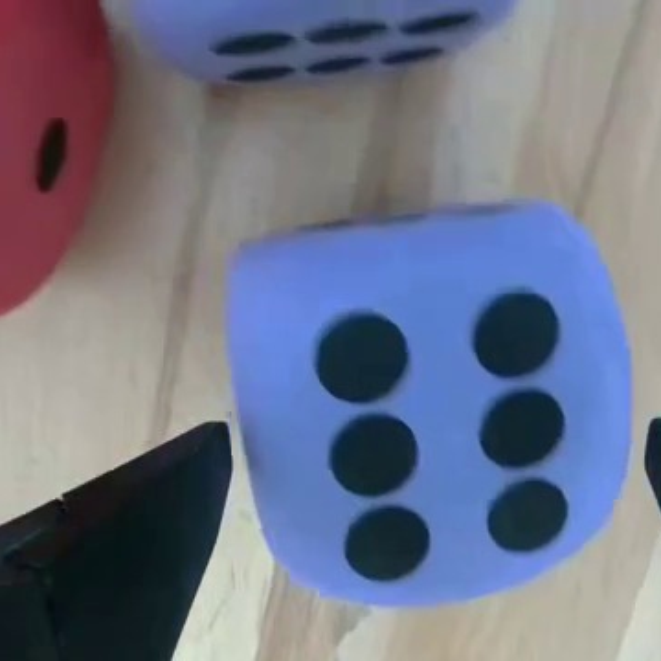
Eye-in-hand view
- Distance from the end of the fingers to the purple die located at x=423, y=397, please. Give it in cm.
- Approximately 1.3 centimeters
